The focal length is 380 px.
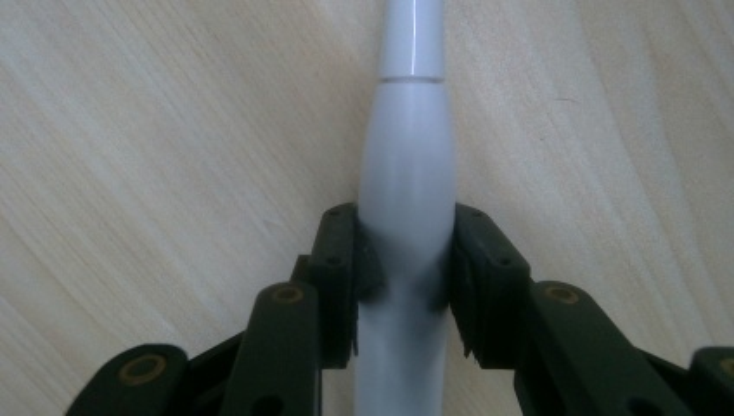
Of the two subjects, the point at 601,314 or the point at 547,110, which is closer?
the point at 601,314

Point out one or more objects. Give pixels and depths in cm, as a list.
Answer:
- white electric toothbrush [407, 165]: 8.0 cm

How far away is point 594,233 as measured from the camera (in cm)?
11.7

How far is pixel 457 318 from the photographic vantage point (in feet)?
0.29

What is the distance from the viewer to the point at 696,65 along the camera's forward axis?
0.10m

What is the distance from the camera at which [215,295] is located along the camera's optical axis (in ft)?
0.42

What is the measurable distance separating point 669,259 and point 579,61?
70 mm

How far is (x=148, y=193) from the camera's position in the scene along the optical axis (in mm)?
118

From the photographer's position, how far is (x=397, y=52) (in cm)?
7.8

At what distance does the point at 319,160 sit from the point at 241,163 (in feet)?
0.08

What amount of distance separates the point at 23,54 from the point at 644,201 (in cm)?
18.8

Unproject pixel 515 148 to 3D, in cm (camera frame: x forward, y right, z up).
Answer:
(11.1, 4.4, 1.8)

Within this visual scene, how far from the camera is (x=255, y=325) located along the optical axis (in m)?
0.06

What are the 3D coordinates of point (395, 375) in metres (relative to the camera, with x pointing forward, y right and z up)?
(0.091, 0.007, -0.040)

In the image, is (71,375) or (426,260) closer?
(426,260)

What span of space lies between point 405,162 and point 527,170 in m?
0.05

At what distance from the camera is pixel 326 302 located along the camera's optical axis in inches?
2.88
